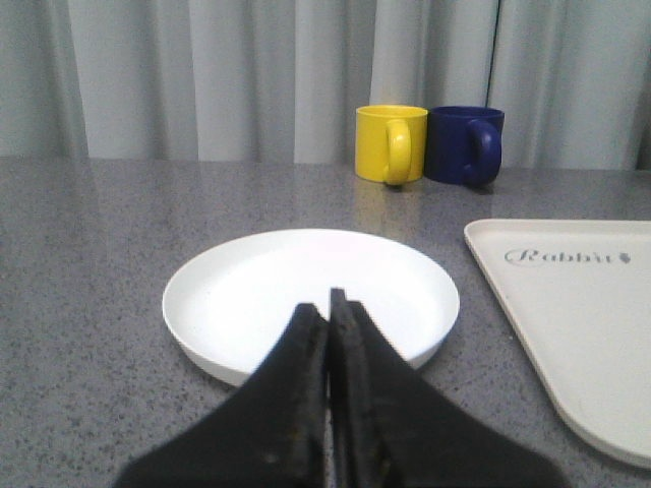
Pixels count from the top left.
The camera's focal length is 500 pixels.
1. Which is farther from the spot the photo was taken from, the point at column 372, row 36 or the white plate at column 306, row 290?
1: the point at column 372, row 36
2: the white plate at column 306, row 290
1
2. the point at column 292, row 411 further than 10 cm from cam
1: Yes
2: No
2
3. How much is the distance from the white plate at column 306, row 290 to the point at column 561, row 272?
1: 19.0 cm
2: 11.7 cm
1
